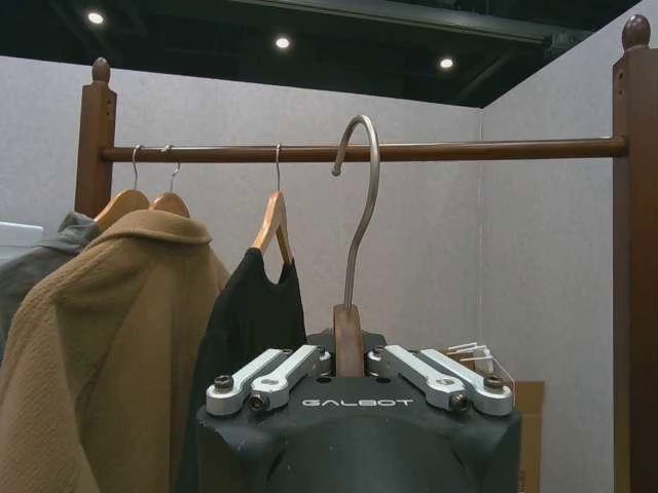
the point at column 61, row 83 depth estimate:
6ft.
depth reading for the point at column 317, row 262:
7ft.
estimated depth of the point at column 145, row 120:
6ft.
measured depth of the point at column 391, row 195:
6ft.
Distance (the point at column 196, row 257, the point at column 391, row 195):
4ft.
